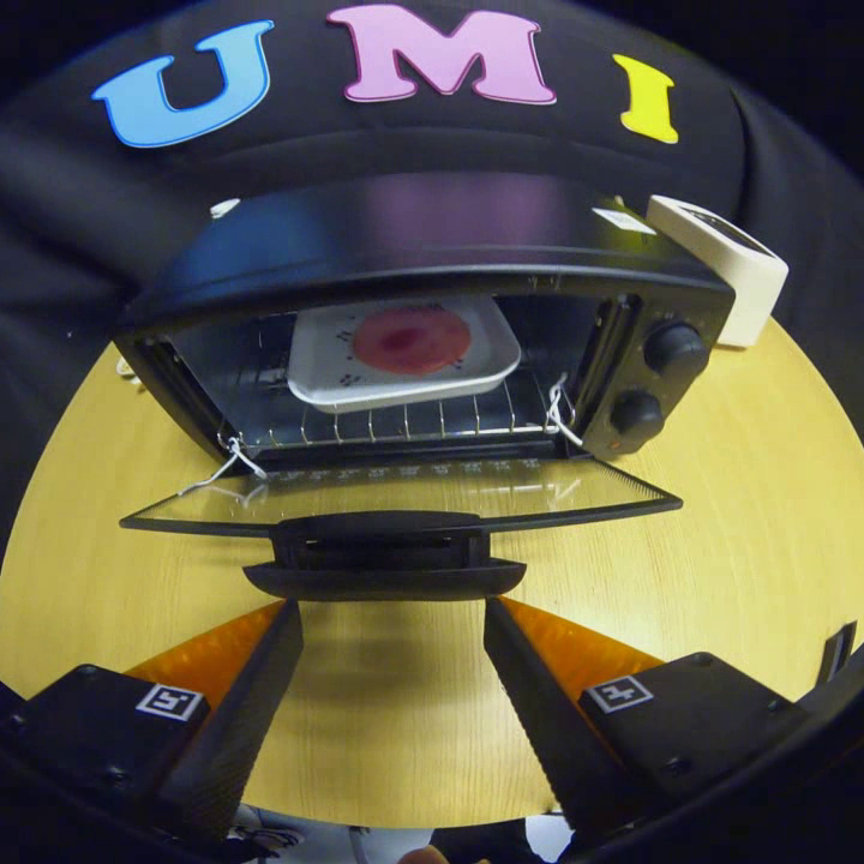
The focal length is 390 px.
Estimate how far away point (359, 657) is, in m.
0.216
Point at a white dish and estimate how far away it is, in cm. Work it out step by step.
Location: (333, 379)
Endpoints: (289, 365), (515, 338)
Size in the image = √((515 − 289)² + (365 − 338)²) = 228 px
Actual size ≈ 16.1 cm
Depth = focal length × actual size / size in the image = 390 × 16.1 / 228 = 27.5 cm
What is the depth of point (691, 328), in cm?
15.1
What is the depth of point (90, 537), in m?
0.292
